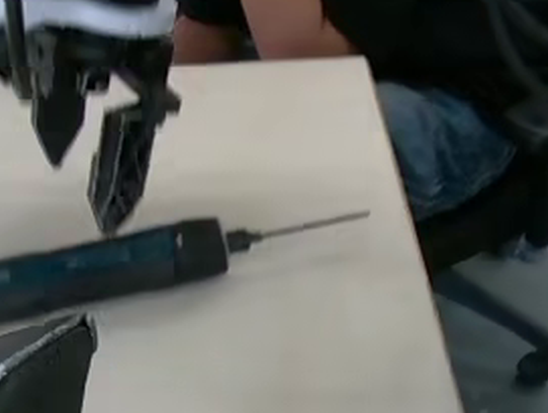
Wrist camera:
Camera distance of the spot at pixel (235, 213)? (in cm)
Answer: I'd say 53.6 cm.
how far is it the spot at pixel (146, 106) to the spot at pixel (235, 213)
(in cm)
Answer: Somewhere around 13.5 cm.
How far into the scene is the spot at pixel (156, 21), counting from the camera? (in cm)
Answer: I'd estimate 39.6 cm.
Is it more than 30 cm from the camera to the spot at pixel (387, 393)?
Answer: Yes.
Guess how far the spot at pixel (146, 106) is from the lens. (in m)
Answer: I'd say 0.421 m.
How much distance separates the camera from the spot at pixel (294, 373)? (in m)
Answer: 0.431 m, roughly.
